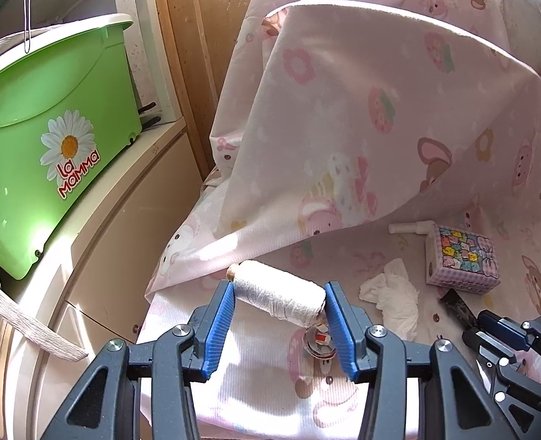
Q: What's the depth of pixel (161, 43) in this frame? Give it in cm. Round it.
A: 33
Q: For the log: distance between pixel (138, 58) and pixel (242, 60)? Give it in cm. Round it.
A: 36
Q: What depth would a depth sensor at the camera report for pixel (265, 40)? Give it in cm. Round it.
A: 17
